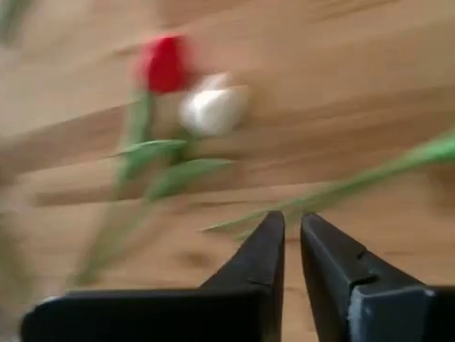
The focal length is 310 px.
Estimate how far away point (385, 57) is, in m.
0.19
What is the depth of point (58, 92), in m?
0.30
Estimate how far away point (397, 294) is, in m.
0.05
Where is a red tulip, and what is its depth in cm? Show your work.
Location: (162, 67)
Edges: (160, 37), (165, 92)
Size in the image = √((165 - 160)² + (92 - 37)²) = 55 px
True size ≈ 3.9 cm
Distance from the camera = focal length · true size / size in the image = 310 · 3.9 / 55 = 22.0 cm
